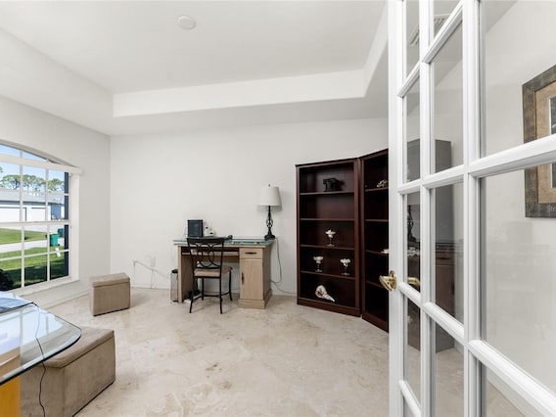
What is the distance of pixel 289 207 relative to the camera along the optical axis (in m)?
3.94

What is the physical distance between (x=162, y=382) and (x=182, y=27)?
2.90 metres

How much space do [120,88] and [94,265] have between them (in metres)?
2.71

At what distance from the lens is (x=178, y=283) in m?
3.53

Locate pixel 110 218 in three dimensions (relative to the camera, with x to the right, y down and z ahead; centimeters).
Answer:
(-288, 17, 437)

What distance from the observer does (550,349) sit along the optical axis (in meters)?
0.40

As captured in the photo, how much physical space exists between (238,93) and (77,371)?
10.0 ft

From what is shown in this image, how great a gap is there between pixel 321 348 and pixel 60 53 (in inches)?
152

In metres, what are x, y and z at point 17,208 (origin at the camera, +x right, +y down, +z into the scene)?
(-3.25, 0.00, 3.13)

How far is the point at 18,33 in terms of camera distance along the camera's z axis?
2290mm

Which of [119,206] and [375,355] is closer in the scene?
[375,355]

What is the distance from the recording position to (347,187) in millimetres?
3584

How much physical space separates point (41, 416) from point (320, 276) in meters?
2.94

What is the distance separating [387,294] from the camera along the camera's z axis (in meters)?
3.12

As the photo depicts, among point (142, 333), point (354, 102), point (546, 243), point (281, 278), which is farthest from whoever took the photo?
point (281, 278)

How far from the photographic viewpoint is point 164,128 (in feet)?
13.2

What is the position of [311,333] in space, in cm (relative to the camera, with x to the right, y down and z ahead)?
(34, 126, 266)

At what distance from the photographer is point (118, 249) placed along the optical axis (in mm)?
4335

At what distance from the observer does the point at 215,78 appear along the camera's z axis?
315 centimetres

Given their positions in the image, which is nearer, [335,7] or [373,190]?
[335,7]

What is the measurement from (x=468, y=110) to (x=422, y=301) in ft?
1.60

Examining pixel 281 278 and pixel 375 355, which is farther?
pixel 281 278

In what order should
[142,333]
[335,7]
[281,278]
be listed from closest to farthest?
[335,7], [142,333], [281,278]
